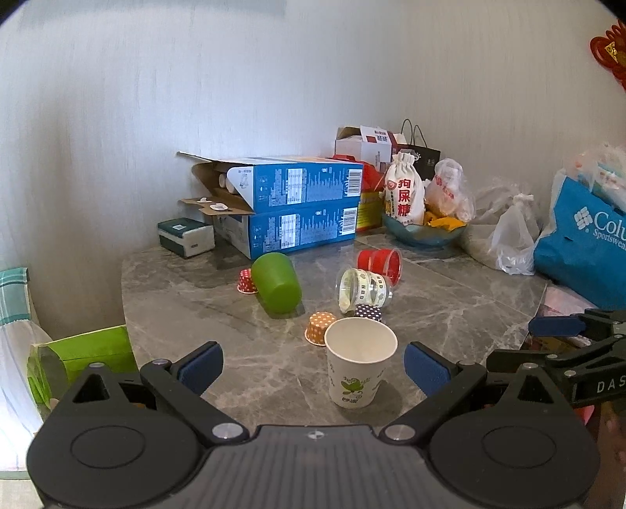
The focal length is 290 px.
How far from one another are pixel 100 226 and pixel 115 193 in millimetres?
92

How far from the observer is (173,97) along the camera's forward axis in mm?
578

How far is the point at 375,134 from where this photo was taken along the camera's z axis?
90.8 centimetres

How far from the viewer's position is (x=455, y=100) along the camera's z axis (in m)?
0.896

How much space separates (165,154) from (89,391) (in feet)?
2.380

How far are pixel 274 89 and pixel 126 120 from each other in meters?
0.435

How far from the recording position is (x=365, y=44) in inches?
33.51

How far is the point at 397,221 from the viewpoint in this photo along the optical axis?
696mm

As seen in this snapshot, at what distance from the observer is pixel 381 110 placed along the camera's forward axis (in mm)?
1027

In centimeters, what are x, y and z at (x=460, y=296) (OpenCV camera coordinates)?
(28.3, 4.1, 51.1)

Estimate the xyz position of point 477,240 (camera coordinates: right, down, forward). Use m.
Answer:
(0.428, -0.089, 0.671)

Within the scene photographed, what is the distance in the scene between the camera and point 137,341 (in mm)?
359

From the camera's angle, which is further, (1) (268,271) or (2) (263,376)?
(1) (268,271)

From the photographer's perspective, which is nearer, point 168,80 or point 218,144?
point 168,80

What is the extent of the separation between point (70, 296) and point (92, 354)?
38.5 cm

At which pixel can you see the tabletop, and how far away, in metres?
[219,313], 0.437 metres

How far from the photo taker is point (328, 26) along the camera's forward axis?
2.407ft

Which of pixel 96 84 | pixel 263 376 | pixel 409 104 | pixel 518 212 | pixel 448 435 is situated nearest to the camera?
pixel 448 435
